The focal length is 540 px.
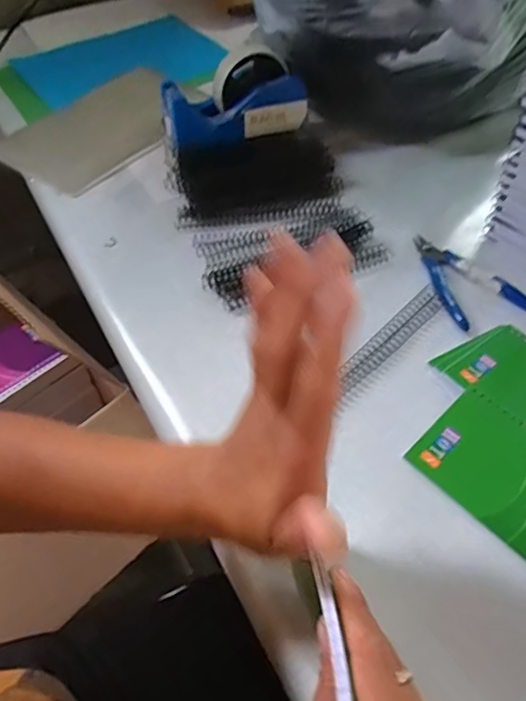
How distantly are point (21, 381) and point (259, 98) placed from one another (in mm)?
404

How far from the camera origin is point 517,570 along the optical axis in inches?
13.24

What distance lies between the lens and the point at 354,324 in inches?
8.28

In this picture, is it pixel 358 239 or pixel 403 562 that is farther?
pixel 358 239

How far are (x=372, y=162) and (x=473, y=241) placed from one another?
0.16m

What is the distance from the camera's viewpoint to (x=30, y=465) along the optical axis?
0.29 m

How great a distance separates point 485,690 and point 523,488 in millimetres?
121

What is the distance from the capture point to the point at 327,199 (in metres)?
0.57

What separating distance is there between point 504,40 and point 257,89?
24.8 cm

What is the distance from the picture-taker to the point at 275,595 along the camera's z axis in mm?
329

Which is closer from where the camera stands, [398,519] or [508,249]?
[398,519]

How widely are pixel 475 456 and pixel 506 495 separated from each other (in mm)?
32

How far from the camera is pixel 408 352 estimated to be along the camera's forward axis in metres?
0.44

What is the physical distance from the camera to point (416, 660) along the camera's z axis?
31.8cm

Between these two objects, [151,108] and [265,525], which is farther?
[151,108]

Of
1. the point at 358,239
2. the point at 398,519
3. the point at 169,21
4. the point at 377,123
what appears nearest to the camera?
the point at 398,519

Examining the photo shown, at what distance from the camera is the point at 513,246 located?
523 mm

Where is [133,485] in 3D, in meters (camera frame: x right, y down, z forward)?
(-0.066, 0.069, 0.277)

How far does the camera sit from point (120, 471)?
0.28 metres

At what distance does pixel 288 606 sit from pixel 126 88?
2.187 ft

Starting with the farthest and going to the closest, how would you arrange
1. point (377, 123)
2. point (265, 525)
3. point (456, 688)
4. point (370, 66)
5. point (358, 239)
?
point (377, 123) → point (370, 66) → point (358, 239) → point (456, 688) → point (265, 525)

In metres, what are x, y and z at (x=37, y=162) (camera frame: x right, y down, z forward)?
(-0.280, -0.234, 0.675)

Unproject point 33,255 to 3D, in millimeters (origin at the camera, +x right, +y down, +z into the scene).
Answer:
(-579, -241, 1372)
